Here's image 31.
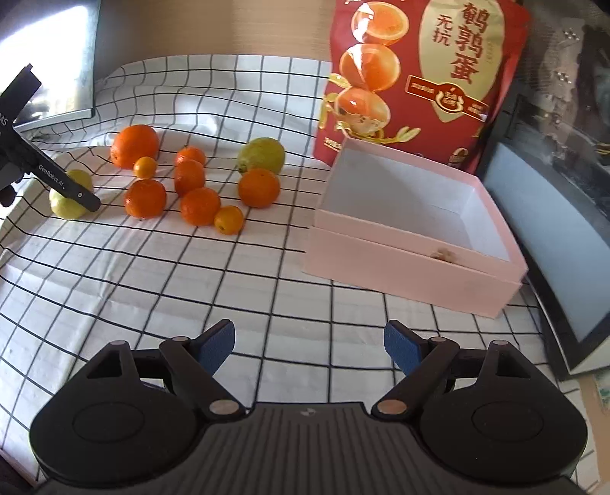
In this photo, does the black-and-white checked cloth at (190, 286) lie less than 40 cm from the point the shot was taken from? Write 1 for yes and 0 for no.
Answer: 1
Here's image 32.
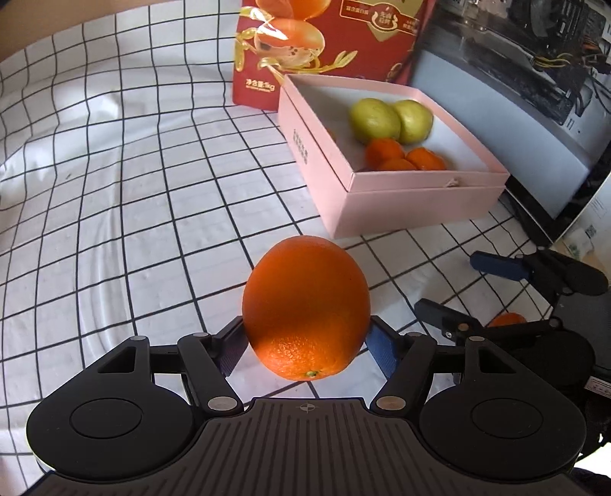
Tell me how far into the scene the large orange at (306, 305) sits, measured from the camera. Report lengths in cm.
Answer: 11.0 cm
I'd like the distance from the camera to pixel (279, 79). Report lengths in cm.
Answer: 31.7 cm
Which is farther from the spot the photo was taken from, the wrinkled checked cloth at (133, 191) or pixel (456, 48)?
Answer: pixel (456, 48)
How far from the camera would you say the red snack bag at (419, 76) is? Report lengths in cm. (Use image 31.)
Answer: 29.3 cm
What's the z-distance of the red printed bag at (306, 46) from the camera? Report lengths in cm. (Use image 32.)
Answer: 27.9 cm
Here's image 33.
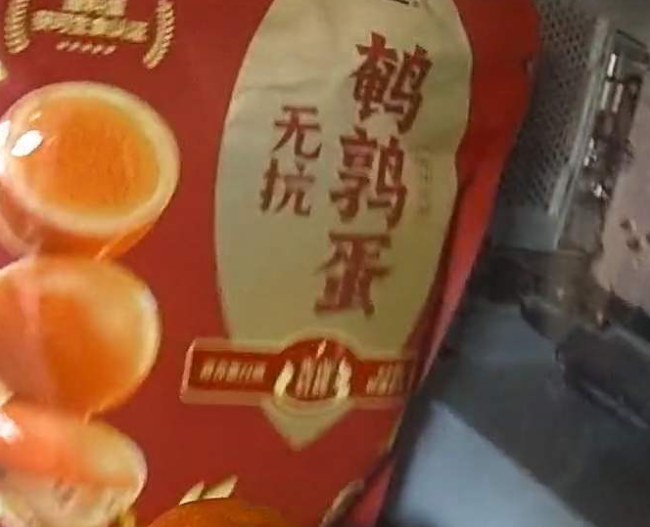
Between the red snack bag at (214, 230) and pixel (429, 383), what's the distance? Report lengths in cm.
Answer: 20.2 cm
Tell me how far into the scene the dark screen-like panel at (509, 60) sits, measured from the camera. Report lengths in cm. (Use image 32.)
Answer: 25.5 cm
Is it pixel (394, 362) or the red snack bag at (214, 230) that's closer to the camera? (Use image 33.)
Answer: the red snack bag at (214, 230)
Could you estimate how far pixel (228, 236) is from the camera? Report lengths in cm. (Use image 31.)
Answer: 28.0 cm
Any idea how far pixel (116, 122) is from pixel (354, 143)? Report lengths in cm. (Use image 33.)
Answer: 9.9 cm
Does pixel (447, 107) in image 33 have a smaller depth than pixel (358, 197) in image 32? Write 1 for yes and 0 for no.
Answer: 0
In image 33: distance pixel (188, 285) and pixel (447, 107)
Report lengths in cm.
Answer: 14.3 cm
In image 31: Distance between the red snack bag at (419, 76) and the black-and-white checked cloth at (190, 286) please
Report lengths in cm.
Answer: 36.3 cm
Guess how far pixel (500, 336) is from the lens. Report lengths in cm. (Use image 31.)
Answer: 22.1 cm
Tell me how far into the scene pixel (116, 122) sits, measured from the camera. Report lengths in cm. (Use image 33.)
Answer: 27.5 cm
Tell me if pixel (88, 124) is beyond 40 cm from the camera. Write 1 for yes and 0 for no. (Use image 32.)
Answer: 0
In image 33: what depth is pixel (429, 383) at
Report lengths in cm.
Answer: 44.3 cm
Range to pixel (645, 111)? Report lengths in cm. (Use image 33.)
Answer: 32.4 cm
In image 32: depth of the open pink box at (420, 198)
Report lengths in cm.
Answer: 22.1 cm
